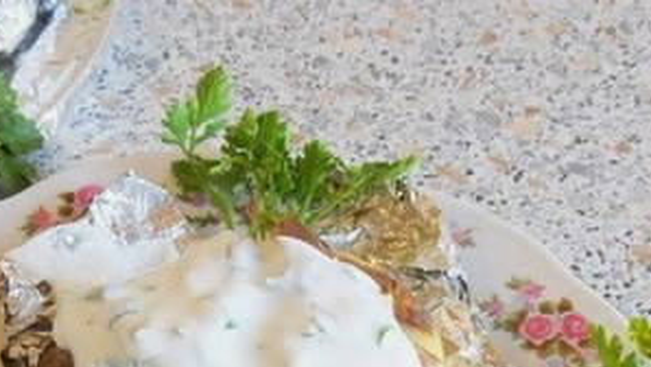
Query: Estimate the distance that separates the white creamy sauce at (243, 357) and the parsley sprig at (263, 164). No need to be exact. Don't use digits.
Result: Eleven centimetres
Query: I need to know which is nearer the camera, the parsley sprig at (263, 164) or the white creamy sauce at (243, 357).
Result: The white creamy sauce
